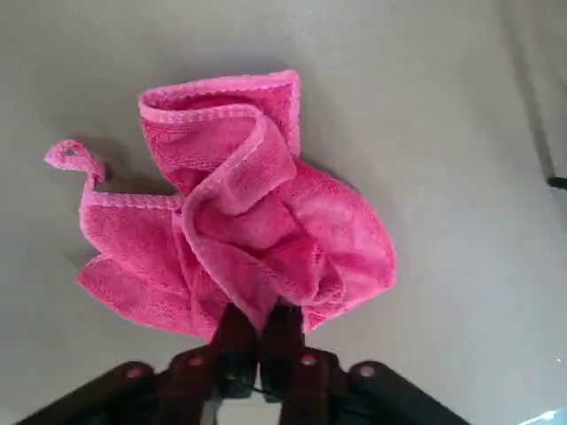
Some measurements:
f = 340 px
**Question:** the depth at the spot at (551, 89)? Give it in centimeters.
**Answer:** It's 15.9 cm away.

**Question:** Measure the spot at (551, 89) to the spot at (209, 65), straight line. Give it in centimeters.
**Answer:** roughly 15.7 cm

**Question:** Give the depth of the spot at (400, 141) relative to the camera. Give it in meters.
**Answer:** Maybe 0.165 m.

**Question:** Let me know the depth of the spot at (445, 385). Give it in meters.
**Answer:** 0.252 m.

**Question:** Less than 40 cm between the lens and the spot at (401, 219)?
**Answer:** yes

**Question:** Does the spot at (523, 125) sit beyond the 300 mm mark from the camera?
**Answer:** no

